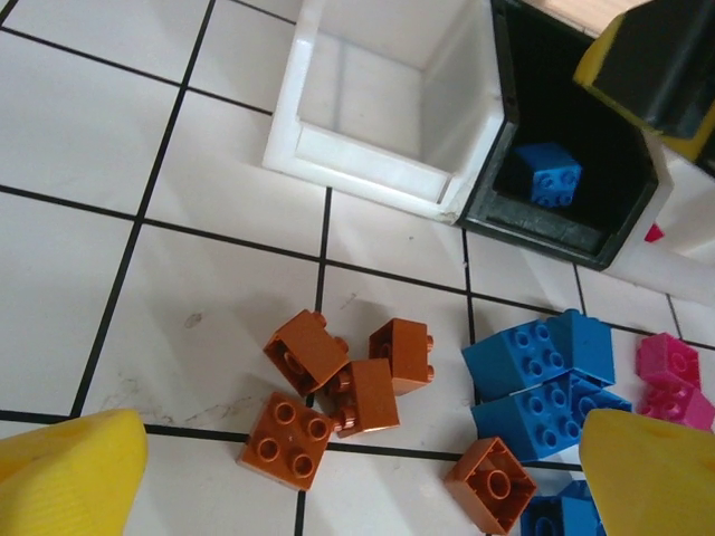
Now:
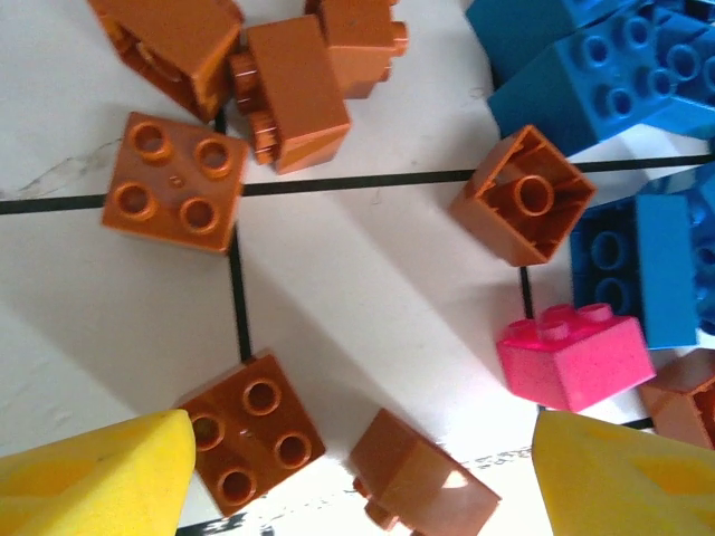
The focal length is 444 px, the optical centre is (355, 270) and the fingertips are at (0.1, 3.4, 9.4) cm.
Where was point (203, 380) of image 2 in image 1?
out of view
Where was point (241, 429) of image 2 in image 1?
out of view
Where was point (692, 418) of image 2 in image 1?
out of view
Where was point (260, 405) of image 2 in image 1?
out of view
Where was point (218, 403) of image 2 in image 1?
out of view
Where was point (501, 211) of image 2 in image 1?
[478, 492]
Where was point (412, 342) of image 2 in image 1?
out of view
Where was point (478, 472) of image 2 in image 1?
out of view
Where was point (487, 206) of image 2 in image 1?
[470, 487]
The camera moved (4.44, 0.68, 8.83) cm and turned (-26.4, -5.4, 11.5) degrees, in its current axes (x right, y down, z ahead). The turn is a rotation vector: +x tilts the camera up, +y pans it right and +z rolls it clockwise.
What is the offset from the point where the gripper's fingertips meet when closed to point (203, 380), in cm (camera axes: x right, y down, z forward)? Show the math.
In image 1: out of view, so can't triangulate
Depth ≈ 13.2 cm
Right of the camera = (x − centre x) × depth ÷ focal length = (203 − 355) × 13.2 ÷ 444 = -4.5 cm
Down from the camera = (y − centre y) × depth ÷ focal length = (380 − 270) × 13.2 ÷ 444 = 3.3 cm
From the fingertips = (right, down, depth) − fingertips = (-4.5, 3.3, 13.2) − (0.1, 3.4, 9.4) = (-4.6, -0.1, 3.8) cm
Between the fingers? no
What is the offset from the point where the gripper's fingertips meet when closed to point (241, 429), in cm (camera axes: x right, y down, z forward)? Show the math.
In image 1: out of view, so can't triangulate
Depth ≈ 11.4 cm
Right of the camera = (x − centre x) × depth ÷ focal length = (241 − 355) × 11.4 ÷ 444 = -2.9 cm
Down from the camera = (y − centre y) × depth ÷ focal length = (429 − 270) × 11.4 ÷ 444 = 4.1 cm
From the fingertips = (right, down, depth) − fingertips = (-2.9, 4.1, 11.4) − (0.1, 3.4, 9.4) = (-3.0, 0.7, 2.0) cm
Between the fingers? maybe
